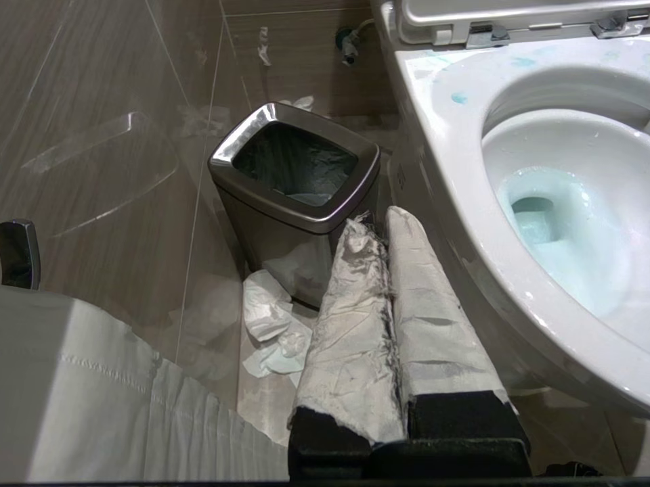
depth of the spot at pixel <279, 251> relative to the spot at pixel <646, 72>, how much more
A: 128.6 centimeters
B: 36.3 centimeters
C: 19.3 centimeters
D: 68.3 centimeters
C
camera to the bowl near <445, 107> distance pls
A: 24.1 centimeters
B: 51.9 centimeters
B
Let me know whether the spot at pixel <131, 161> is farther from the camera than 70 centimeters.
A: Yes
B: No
B
